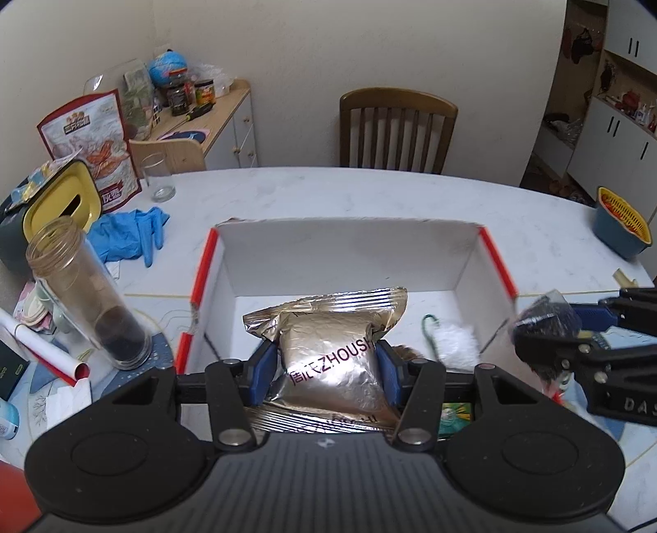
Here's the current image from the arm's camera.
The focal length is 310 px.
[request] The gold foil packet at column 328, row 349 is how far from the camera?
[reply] Around 13.1 centimeters
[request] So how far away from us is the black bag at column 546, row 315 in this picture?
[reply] Around 15.4 centimeters
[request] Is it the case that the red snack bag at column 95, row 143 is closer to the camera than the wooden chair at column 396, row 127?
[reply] Yes
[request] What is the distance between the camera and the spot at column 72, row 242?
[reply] Around 18.8 centimeters
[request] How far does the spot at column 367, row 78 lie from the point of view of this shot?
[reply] Around 96.9 centimeters
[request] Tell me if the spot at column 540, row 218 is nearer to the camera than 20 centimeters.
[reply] No
